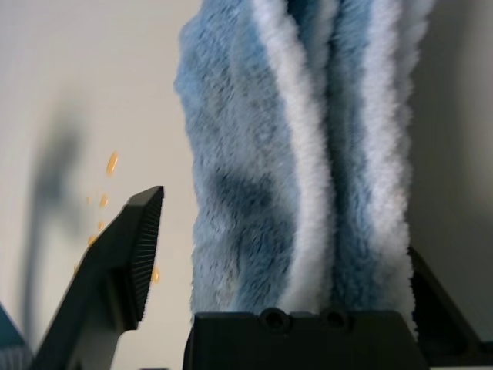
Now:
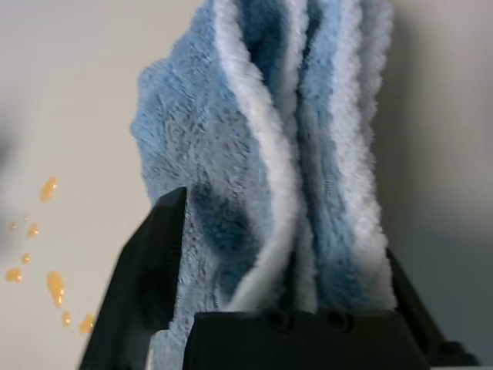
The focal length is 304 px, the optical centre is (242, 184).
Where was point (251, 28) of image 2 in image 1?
out of view
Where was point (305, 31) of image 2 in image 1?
out of view
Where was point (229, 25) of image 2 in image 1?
out of view
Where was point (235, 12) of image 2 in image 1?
out of view
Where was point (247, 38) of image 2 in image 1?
out of view
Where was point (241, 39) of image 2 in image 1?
out of view
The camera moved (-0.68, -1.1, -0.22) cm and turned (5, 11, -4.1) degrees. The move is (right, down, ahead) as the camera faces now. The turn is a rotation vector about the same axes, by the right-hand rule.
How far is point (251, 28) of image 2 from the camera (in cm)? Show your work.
Same point in image 1: out of view, so can't triangulate
Depth by eye ~ 10.7 cm
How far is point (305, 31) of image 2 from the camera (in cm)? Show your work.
Same point in image 1: out of view, so can't triangulate
Depth by eye ~ 9.9 cm
